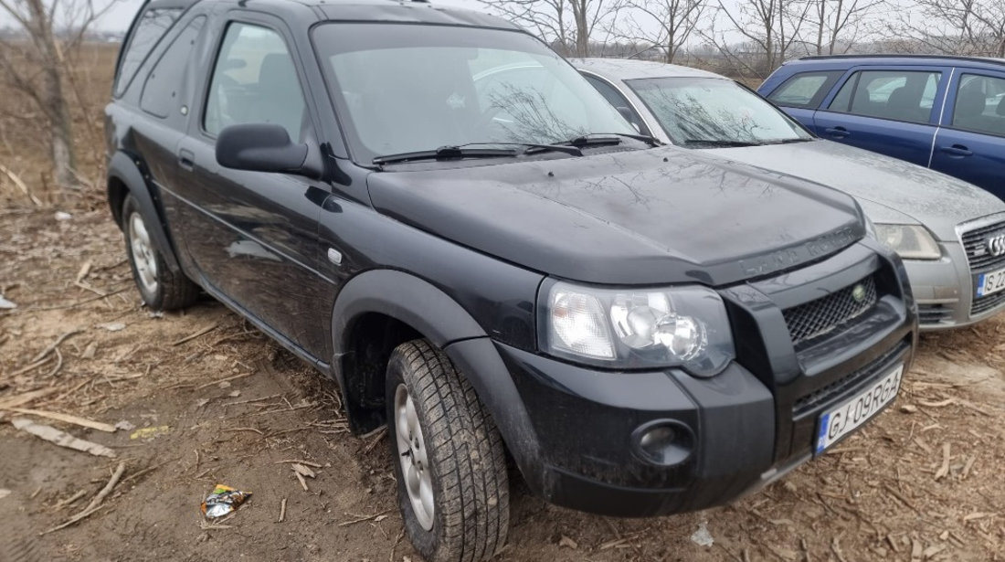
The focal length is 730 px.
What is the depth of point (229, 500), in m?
2.756
